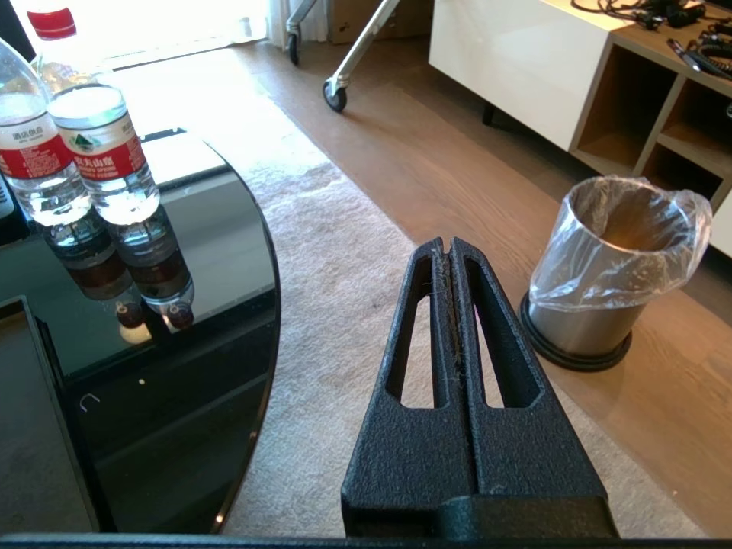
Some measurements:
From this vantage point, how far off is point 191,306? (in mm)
473 mm
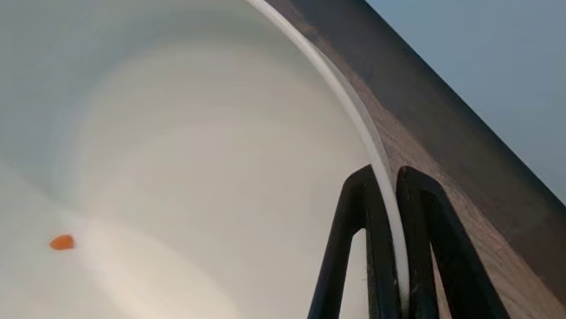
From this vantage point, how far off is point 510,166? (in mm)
859 mm
